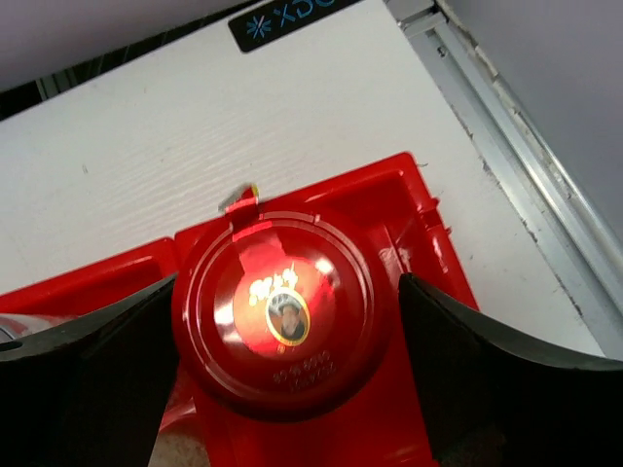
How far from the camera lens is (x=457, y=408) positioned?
9.1 cm

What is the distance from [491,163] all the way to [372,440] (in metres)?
0.20

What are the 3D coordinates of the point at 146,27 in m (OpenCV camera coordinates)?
(-0.132, -0.169, 0.301)

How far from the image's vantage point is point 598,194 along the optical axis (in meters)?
0.27

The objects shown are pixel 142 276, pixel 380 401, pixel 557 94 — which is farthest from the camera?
pixel 557 94

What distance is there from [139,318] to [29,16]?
279mm

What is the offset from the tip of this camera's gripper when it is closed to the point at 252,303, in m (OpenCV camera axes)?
(-0.010, 0.001, -0.043)

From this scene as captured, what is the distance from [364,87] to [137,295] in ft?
0.72

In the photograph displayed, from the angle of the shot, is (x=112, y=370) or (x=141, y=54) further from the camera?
(x=141, y=54)

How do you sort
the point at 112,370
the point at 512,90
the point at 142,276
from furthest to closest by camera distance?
1. the point at 512,90
2. the point at 142,276
3. the point at 112,370

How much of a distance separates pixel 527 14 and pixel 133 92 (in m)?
0.28

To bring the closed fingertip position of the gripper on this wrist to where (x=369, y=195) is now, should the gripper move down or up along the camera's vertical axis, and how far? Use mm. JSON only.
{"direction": "up", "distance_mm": 38}

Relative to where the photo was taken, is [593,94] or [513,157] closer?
[593,94]

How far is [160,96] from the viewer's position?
284 millimetres

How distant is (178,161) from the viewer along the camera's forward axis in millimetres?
272

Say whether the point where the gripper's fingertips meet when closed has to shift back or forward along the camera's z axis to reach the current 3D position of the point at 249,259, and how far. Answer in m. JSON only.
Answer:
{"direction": "back", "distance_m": 0.041}

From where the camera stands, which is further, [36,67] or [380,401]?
[36,67]

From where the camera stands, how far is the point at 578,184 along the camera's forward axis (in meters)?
0.28

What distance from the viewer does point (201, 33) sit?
0.29m

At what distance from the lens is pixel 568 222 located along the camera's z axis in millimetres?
265

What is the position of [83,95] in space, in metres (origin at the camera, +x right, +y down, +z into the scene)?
(-0.176, -0.110, 0.290)

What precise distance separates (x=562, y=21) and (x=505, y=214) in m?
0.12

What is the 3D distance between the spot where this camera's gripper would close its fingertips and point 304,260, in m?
0.04

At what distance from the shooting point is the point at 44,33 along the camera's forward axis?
10.94 inches

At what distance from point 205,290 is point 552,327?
0.22 metres

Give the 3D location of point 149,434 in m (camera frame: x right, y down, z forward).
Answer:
(-0.048, 0.058, 0.112)

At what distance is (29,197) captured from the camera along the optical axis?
0.903 feet
